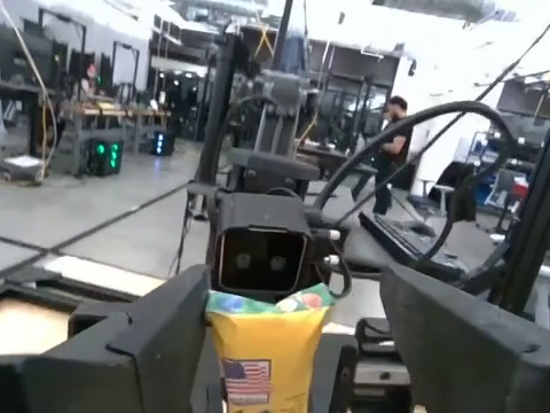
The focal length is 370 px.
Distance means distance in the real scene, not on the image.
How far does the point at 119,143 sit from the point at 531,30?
510.6 cm

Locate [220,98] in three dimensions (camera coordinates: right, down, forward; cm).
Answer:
(-14.4, -28.3, 96.9)

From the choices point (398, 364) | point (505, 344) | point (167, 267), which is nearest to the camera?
point (505, 344)

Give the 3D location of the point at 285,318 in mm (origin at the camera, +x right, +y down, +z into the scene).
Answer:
(3, 30, 99)

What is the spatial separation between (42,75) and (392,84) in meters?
4.191

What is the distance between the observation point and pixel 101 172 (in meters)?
4.543

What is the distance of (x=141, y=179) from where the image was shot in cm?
476.5

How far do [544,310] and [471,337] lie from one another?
2.013 m

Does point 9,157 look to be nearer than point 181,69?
Yes

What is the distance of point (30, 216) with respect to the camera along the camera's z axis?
9.696 ft

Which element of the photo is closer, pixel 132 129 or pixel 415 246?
pixel 415 246

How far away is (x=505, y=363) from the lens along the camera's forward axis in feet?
0.199

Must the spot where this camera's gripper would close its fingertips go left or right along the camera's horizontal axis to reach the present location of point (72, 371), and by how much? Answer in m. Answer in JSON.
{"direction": "left", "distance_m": 0.030}

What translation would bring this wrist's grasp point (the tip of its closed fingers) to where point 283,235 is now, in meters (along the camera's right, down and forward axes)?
(-0.002, -0.005, 0.087)

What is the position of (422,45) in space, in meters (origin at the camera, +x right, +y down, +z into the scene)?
(1.890, -2.072, 4.829)

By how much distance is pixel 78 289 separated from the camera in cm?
61.3

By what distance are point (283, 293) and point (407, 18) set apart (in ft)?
17.793

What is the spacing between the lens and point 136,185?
449.1 centimetres

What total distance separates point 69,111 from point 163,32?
208.6 centimetres

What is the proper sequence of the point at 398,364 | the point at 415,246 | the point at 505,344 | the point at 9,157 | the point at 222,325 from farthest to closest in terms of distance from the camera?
the point at 9,157 > the point at 415,246 > the point at 398,364 > the point at 222,325 > the point at 505,344

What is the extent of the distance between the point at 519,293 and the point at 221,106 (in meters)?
0.766

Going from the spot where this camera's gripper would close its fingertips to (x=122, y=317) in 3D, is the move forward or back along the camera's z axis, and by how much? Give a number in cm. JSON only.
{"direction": "back", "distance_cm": 4.0}

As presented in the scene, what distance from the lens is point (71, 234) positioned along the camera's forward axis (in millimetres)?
2803

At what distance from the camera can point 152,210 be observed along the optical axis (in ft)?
12.273

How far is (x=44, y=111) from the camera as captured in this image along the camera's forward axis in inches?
152.08

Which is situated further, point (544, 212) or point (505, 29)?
point (505, 29)

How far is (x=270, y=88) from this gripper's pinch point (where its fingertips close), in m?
0.348
